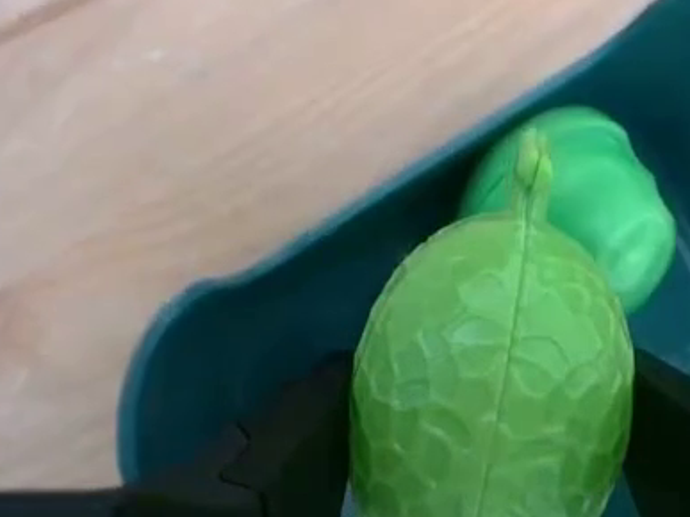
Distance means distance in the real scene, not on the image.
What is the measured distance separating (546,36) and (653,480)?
0.412 feet

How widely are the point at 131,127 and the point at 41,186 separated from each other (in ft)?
0.077

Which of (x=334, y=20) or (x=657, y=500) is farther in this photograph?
(x=334, y=20)

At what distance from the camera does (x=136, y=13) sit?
146mm

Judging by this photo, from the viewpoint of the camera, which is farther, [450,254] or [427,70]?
[427,70]

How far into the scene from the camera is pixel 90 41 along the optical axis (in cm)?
14.5

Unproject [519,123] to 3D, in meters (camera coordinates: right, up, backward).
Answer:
(0.038, 0.029, -0.121)

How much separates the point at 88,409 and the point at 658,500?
0.121 metres

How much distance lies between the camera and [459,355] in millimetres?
77

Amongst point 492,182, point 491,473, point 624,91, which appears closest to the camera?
point 491,473

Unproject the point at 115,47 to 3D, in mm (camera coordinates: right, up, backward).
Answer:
(-53, 50, -145)

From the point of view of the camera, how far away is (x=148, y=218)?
144mm

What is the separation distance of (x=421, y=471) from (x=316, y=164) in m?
0.091

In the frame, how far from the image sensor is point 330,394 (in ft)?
0.277

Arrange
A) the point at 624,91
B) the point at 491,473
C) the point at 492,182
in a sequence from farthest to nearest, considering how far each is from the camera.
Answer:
1. the point at 624,91
2. the point at 492,182
3. the point at 491,473

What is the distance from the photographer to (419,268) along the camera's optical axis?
8.5 centimetres

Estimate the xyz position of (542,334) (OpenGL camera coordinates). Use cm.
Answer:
(2.7, -1.0, -7.6)

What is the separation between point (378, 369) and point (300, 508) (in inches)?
0.83

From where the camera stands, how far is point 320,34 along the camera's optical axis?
152 mm

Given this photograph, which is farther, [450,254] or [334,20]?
[334,20]

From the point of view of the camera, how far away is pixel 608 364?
0.078 meters

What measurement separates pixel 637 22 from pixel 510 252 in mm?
72

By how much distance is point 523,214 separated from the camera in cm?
8.6
